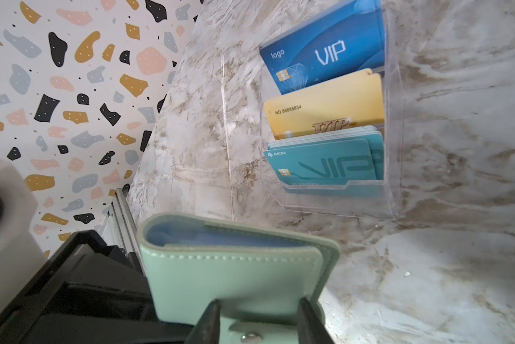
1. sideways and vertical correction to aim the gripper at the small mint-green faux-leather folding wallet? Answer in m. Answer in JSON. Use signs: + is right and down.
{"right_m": -0.018, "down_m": -0.031}
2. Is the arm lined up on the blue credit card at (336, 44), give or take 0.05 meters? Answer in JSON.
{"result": false}
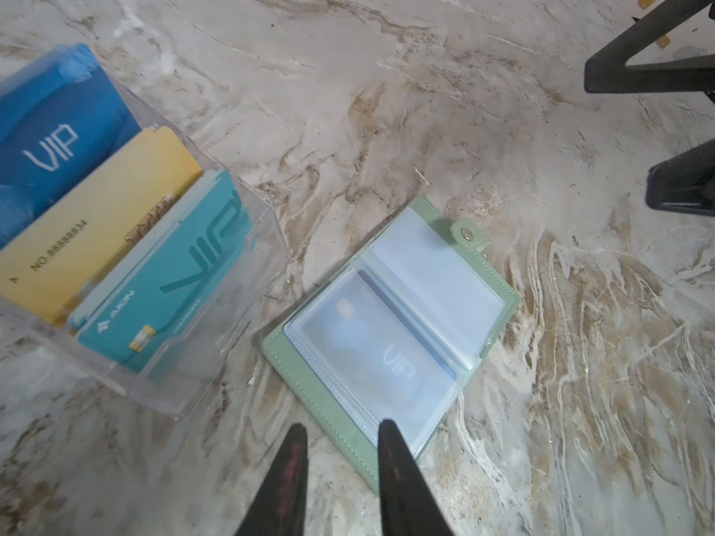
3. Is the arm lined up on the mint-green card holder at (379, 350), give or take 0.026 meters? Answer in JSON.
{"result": false}
